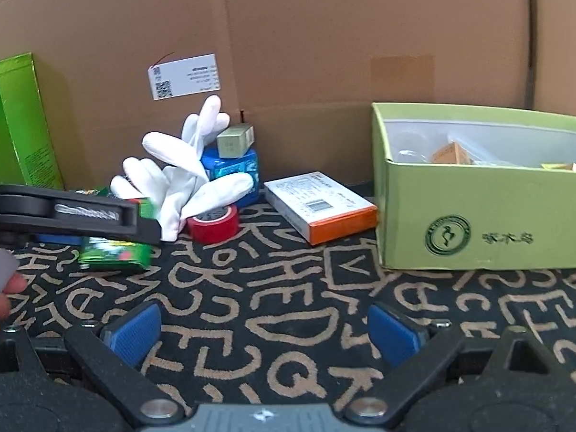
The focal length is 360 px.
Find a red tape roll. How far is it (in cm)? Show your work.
Location: (214, 226)
Edge pixels: (189, 232), (238, 220)
Size in pixels = sqrt((238 - 189)^2 + (232 - 220)^2) = 50 px
Real size: about 4.5 cm
Depth = focal length * real size / size in pixels = 360 * 4.5 / 50 = 32.4 cm
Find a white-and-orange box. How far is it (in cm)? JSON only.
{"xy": [322, 209], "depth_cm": 30.7}
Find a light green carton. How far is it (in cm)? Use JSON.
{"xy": [502, 216], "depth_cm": 20.9}
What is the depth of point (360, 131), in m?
0.37
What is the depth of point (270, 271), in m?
0.27
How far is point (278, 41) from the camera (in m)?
0.33
